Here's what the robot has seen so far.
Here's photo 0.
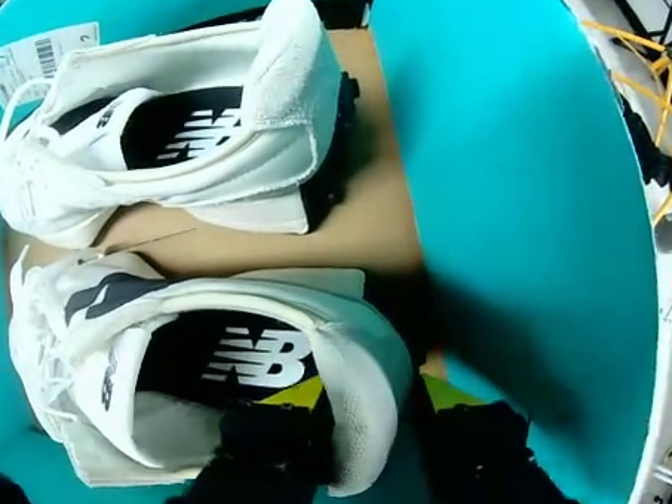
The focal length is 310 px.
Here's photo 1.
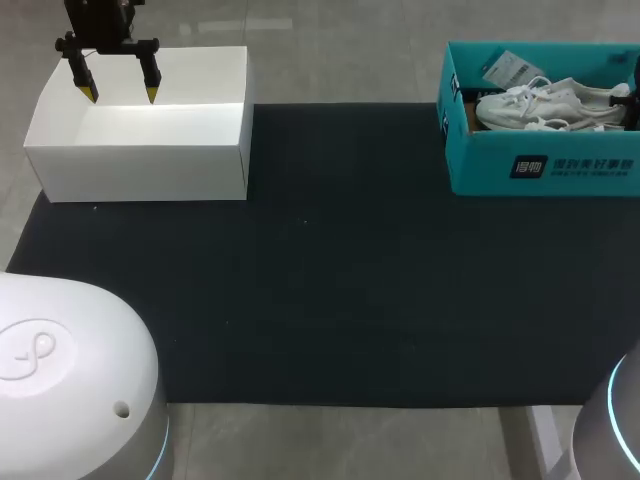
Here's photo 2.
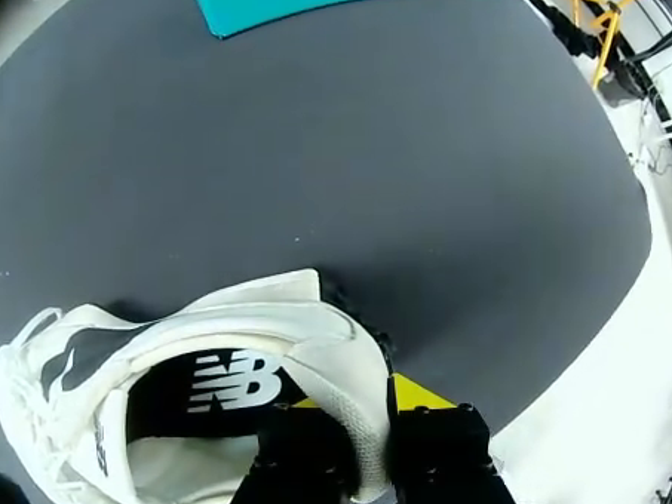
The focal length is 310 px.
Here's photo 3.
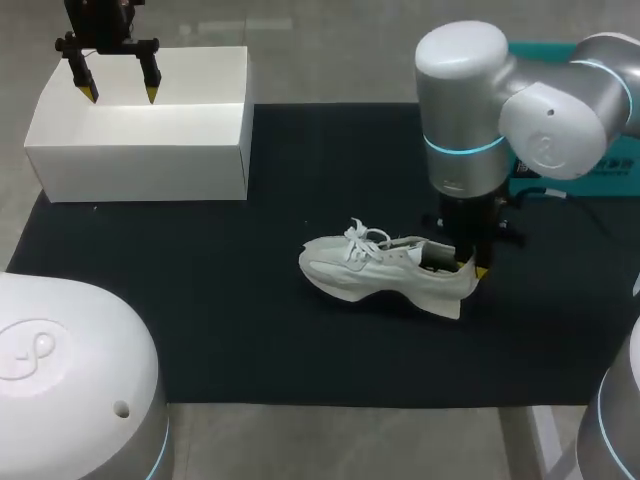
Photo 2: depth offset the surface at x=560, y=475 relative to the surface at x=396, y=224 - 798 millimeters
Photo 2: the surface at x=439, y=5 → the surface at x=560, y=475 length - 1943 millimeters
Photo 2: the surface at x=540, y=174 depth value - 234 millimeters
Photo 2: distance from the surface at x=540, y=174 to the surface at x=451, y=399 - 211 millimeters
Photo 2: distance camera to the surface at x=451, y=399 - 209 millimeters
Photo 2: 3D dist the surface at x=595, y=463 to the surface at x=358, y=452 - 2138 millimeters
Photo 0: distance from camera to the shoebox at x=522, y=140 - 75 millimeters
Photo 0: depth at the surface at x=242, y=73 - 139 millimeters
